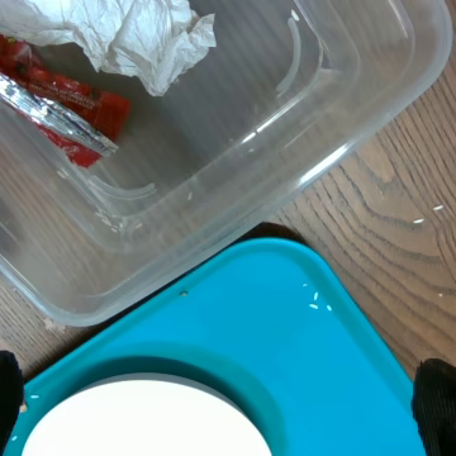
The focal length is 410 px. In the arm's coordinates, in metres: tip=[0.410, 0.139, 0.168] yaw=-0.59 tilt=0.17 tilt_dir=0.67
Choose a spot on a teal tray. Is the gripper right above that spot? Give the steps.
Teal tray: pixel (256, 328)
Where the gripper would land: (205, 202)
Gap right in the image ≈ 0.036 m
Gap up in the image ≈ -0.090 m
Image right, in the arm's axes = (cos(yaw), sin(yaw)) = (cos(-0.59), sin(-0.59)) = (0.831, -0.556)
Image up, in the arm's axes = (-sin(yaw), cos(yaw)) = (0.556, 0.831)
Move = gap right · image right + gap up · image up = 0.036 · (0.831, -0.556) + (-0.090) · (0.556, 0.831) = (-0.020, -0.095) m
New position = tip + move = (0.410, 0.139) + (-0.020, -0.095) = (0.390, 0.044) m
Distance to move = √((-0.020)² + (-0.095)²) = 0.097 m
Lined up (within 0.02 m)? 0.097 ≥ 0.02, so no
